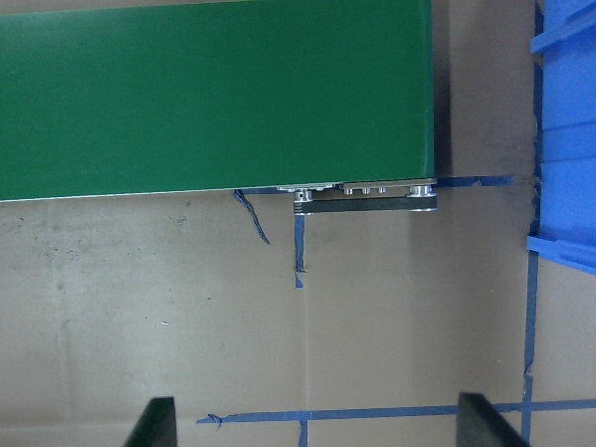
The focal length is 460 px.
depth to the blue bin at pixel (566, 239): 40.9 cm
wrist-cam fingertip alignment to the blue bin at pixel (566, 239): right by 24.3 cm, up by 3.5 cm
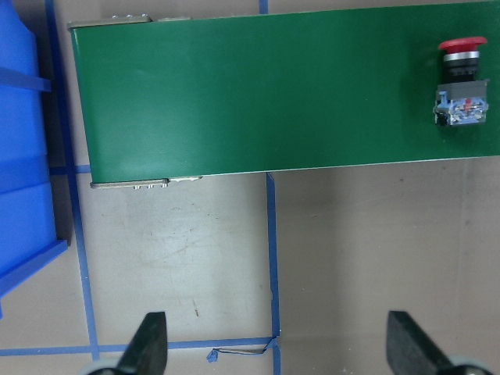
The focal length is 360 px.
depth to the blue bin at pixel (30, 245): 38.2 cm
